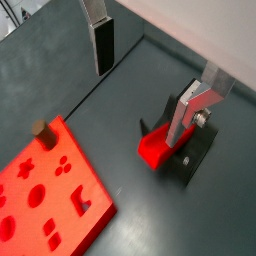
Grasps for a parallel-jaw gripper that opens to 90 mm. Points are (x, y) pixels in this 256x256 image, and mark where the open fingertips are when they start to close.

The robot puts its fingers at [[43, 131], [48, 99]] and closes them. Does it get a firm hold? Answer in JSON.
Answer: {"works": false, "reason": "finger_hits_object"}

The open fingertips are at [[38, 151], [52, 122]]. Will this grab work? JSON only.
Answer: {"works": true}

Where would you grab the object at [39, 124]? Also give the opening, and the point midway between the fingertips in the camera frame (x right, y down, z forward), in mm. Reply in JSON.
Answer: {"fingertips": [[38, 148], [55, 124]], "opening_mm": 54, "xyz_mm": [-179, 12, 356]}

